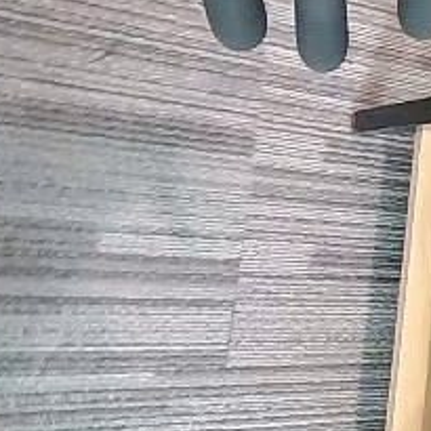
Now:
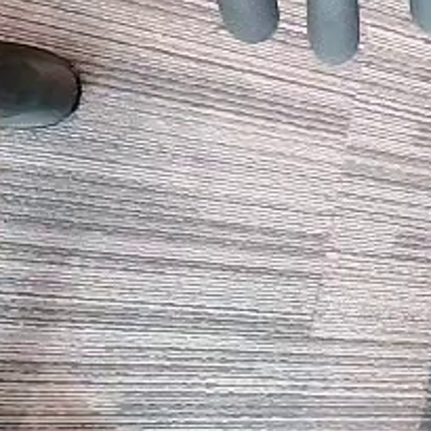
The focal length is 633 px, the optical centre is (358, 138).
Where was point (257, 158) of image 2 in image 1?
[157, 185]
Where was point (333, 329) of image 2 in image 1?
[250, 356]
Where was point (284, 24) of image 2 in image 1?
[177, 47]
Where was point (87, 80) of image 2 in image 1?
out of view
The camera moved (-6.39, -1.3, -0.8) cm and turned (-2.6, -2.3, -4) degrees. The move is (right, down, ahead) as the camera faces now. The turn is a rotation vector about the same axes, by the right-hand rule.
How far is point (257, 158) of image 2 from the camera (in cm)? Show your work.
Same point in image 1: (157, 185)
Lens distortion: small
Without the rotation = (157, 185) rotated by (2.6, 2.3, 4) degrees = (183, 143)
Parallax in x = 183 - 257 = -74 px
Pixels from centre = 183 - 358 = -175 px
Depth = (focal length × move right - pixels from centre × move ahead) / parallax = (633 × (-6.39) - (-175) × (-0.8)) / (-74) = (-4044.87 - 140) / (-74) = -4184.87 / (-74) = 56.6 cm
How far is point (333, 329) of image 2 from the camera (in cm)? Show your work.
Same point in image 1: (250, 356)
Lens distortion: small
Without the rotation = (250, 356) rotated by (2.6, 2.3, 4) degrees = (264, 316)
Parallax in x = 264 - 333 = -69 px
Pixels from centre = 264 - 358 = -94 px
Depth = (focal length × move right - pixels from centre × move ahead) / parallax = (633 × (-6.39) - (-94) × (-0.8)) / (-69) = (-4044.87 - 75.2) / (-69) = -4120.07 / (-69) = 59.7 cm
